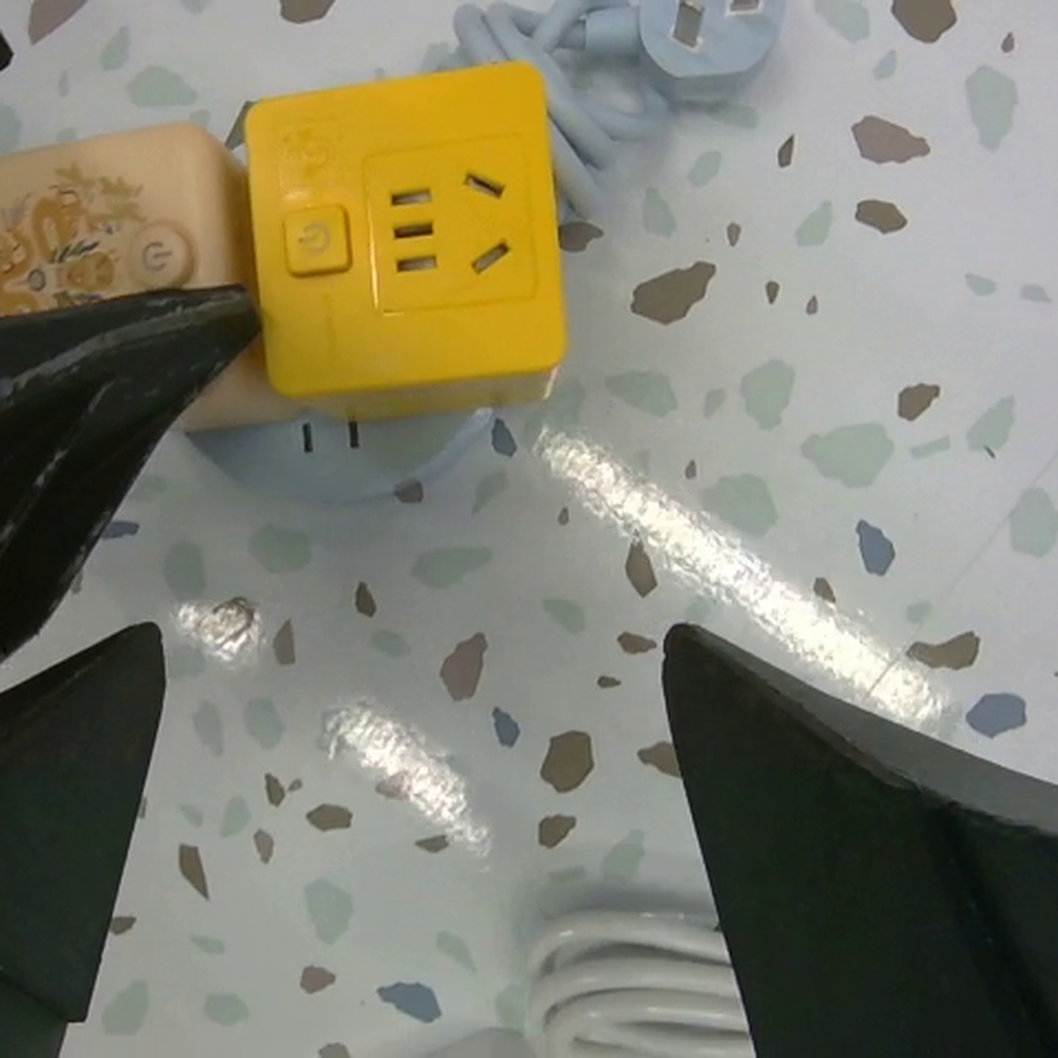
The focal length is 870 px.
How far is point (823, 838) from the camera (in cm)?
9.0
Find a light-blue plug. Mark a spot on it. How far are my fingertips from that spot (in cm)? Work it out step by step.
Where the fingertips would meet: at (410, 646), depth: about 14.9 cm
Light-blue plug: at (702, 45), depth: about 24.0 cm
Forward = object depth - fingertip depth = 24.0 - 14.9 = 9.1 cm
Right of the fingertips: about 8.1 cm
Down from the fingertips: about -15.7 cm
Total distance = sqrt(forward^2 + right^2 + down^2) = sqrt(9.1^2 + 8.1^2 + (-15.7)^2) = 19.9 cm
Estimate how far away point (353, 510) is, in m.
0.261
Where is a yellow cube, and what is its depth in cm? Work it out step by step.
Location: (404, 208)
Opposite edges: (257, 258), (555, 229)
Size in the image = sqrt((555 - 257)^2 + (258 - 229)^2) = 299 px
True size: about 5.8 cm
Depth = focal length * true size / size in the image = 870 * 5.8 / 299 = 16.9 cm
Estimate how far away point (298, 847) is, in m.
0.266
